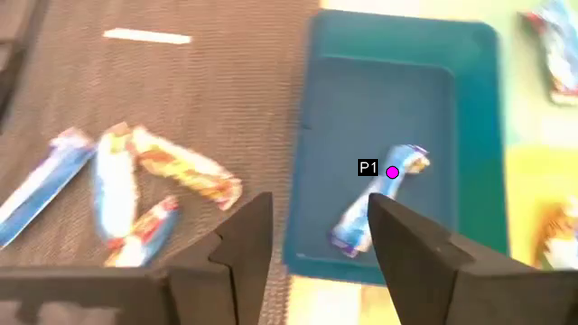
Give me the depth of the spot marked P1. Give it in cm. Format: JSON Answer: {"answer_cm": 28.4}
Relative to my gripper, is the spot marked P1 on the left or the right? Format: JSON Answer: {"answer": "right"}
